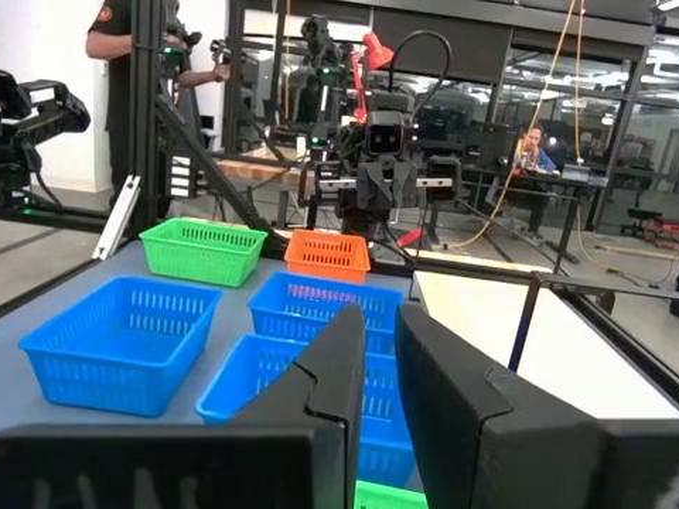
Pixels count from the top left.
How far am I from the blue basket seen at (299, 301), measured at the fingertips?
Answer:
44.6 centimeters
